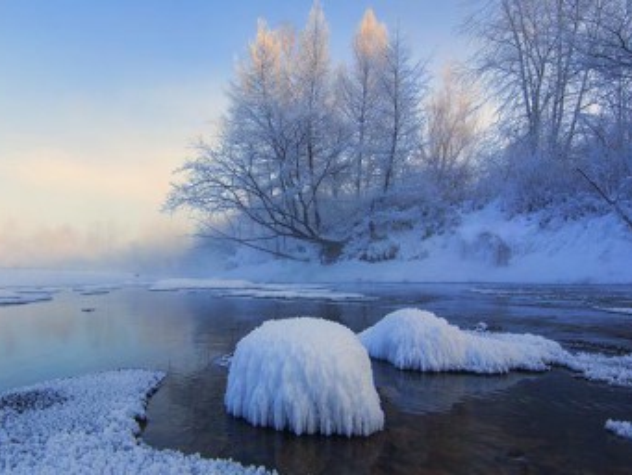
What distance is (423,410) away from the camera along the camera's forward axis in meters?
4.40

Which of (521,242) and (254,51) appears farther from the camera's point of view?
(254,51)

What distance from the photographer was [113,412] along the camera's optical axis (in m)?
3.85

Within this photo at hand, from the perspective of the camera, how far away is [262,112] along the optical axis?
80.2 ft

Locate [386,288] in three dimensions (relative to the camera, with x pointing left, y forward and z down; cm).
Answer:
(-253, 2102, 194)

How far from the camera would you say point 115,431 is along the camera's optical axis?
3481mm

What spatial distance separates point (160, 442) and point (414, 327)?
3.57m

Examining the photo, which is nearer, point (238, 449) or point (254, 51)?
point (238, 449)

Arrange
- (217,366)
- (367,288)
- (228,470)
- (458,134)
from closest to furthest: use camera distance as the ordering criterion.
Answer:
(228,470)
(217,366)
(367,288)
(458,134)

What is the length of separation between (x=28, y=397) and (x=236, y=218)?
78.5 ft

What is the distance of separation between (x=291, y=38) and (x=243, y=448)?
28.2 meters

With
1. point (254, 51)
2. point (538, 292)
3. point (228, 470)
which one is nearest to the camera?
point (228, 470)

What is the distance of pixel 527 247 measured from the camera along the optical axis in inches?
883

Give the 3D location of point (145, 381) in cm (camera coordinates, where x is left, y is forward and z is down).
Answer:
(170, 502, 143)

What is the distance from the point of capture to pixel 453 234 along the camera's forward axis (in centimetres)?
2547

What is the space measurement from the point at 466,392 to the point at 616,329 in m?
4.82

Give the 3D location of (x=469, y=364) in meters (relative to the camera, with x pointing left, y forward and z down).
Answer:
(-1.57, 6.00, 1.34)

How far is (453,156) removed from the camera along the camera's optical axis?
1409 inches

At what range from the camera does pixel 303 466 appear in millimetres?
3112

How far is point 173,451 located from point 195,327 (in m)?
6.33

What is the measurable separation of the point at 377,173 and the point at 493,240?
759cm

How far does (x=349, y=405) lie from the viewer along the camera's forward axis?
3.74 meters
